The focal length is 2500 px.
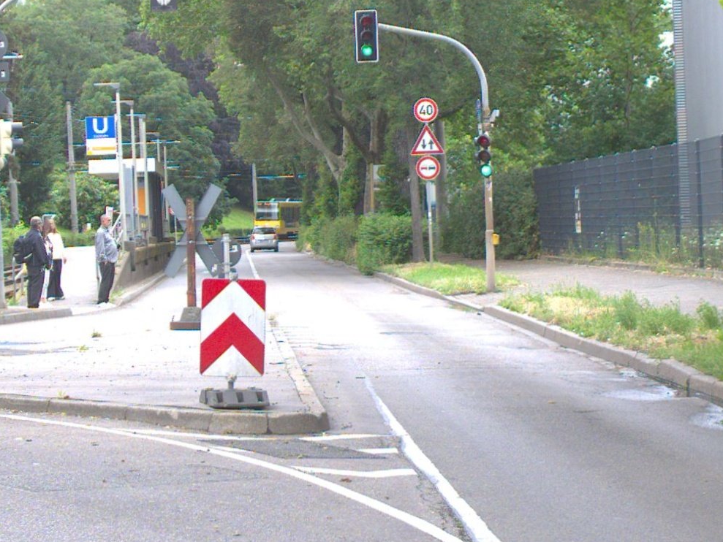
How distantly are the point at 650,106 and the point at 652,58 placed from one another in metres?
2.03

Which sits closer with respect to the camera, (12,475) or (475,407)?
(12,475)

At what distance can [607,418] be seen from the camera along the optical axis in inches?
802

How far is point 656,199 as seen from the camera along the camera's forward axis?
55.6 metres

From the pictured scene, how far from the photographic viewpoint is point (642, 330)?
2933 centimetres

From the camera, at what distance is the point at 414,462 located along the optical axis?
16614 millimetres

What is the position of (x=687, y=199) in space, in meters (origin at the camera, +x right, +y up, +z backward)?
(6.67, 1.47, -51.78)

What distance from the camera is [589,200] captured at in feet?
219

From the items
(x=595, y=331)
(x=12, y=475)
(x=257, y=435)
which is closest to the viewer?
(x=12, y=475)

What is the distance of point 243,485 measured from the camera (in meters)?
14.9

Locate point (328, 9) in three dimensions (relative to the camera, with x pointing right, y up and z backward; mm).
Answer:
(-943, 7456, -71964)

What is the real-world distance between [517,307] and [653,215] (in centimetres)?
1593

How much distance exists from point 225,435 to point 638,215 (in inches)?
1586

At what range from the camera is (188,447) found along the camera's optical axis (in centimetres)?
1715

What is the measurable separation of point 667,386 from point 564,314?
11.4 m

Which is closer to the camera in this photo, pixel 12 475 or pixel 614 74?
pixel 12 475

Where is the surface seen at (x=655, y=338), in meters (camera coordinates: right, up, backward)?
(3.34, -0.77, -28.74)

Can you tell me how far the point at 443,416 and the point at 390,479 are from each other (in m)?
5.19

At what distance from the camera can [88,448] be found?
17080 millimetres

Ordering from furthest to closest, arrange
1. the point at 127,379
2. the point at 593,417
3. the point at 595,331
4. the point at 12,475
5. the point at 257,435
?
1. the point at 595,331
2. the point at 127,379
3. the point at 593,417
4. the point at 257,435
5. the point at 12,475

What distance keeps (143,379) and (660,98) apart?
56.7 metres

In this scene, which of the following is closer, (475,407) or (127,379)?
(475,407)

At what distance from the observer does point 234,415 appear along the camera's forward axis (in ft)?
61.1
